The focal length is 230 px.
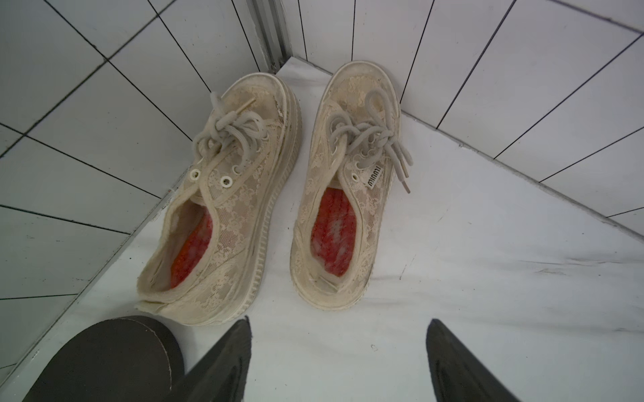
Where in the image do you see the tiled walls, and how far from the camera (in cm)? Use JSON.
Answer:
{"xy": [104, 122], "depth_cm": 22.4}

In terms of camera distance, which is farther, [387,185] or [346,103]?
[346,103]

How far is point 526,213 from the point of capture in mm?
242

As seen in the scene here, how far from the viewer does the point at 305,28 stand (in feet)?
0.99

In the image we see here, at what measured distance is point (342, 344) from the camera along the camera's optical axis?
0.679 ft

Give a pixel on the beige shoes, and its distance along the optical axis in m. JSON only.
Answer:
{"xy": [240, 195], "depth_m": 0.185}

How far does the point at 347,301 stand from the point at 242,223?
10.4cm

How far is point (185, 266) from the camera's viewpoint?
0.18 metres

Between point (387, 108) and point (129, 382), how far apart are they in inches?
12.45

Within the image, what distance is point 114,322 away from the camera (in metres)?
0.20

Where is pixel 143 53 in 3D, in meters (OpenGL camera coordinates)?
(-0.185, 0.138, -0.224)

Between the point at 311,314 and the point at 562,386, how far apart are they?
0.23 metres

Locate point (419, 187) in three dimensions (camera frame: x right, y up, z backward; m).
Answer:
(0.100, 0.014, -0.252)

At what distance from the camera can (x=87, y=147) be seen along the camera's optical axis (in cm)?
22.0

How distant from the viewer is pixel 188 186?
0.588 ft

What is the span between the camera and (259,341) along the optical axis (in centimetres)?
20.9

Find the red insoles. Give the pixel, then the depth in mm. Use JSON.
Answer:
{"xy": [332, 233], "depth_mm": 196}

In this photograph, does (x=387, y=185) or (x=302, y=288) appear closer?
(x=302, y=288)

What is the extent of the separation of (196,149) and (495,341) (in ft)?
1.01

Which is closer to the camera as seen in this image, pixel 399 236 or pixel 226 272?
pixel 226 272
